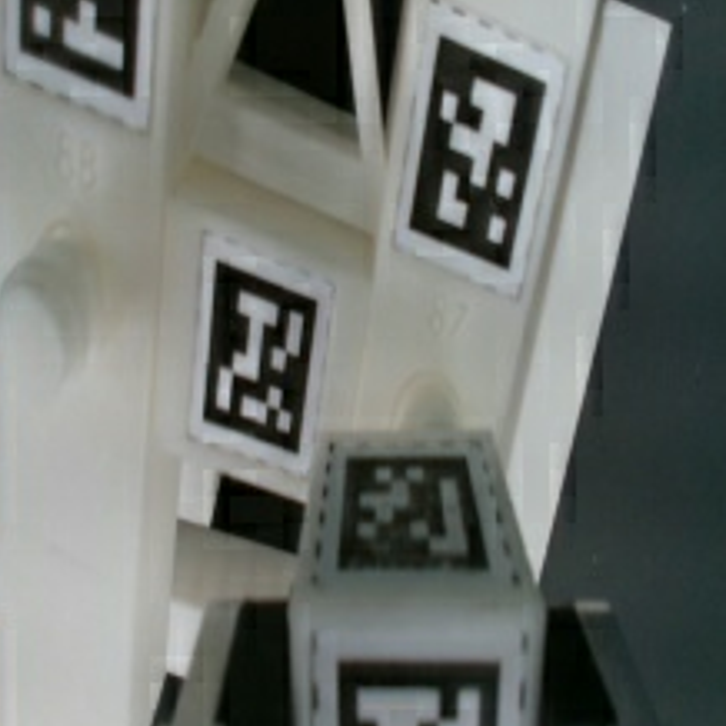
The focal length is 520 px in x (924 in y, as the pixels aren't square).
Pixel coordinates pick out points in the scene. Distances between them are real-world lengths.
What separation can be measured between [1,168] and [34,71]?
0.013 m

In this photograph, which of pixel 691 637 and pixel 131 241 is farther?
pixel 691 637

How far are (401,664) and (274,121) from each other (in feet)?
0.235

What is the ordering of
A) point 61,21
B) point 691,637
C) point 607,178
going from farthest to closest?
point 691,637
point 607,178
point 61,21

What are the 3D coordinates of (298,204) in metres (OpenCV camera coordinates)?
(-0.014, -0.019, 0.112)

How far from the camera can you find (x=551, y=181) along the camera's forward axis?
10.3 centimetres

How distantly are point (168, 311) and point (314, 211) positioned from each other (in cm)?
3.2

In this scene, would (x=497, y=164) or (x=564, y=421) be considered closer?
(x=497, y=164)

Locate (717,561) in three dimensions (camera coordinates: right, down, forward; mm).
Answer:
(157, 49, 232)

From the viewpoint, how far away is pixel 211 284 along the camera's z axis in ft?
0.355

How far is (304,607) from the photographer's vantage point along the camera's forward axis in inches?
2.43

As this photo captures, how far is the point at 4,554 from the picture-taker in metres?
0.120

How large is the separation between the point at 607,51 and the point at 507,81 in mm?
81

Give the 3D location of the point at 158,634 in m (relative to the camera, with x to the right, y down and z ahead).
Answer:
(-0.057, 0.043, 0.148)

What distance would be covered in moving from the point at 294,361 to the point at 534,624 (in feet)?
0.208

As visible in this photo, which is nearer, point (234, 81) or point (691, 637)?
point (234, 81)

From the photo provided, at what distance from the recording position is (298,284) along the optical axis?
109 mm

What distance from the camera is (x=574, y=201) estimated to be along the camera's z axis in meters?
0.168

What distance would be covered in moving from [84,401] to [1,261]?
0.022 m

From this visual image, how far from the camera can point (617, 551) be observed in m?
0.231

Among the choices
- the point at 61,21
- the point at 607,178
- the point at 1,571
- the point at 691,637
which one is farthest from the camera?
the point at 691,637

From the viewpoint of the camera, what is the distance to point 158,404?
113 mm

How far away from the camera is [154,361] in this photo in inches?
4.37
